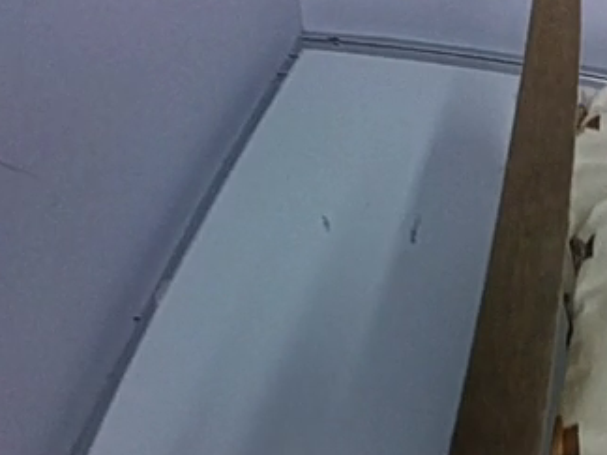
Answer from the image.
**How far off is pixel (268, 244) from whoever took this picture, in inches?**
The estimated depth of pixel (268, 244) from the camera is 17.8 in.

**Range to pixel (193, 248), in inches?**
Pixel (193, 248) lies at roughly 18.1 in from the camera.

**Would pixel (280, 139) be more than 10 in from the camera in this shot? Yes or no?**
Yes

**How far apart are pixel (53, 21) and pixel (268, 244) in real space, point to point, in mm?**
Straight-line distance, pixel (53, 21) to pixel (268, 244): 212 mm.

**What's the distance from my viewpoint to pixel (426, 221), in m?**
Relative to the camera, pixel (426, 221) sits at a depth of 0.440 m.

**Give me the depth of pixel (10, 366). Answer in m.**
Pixel (10, 366) lies at roughly 0.336 m from the camera.

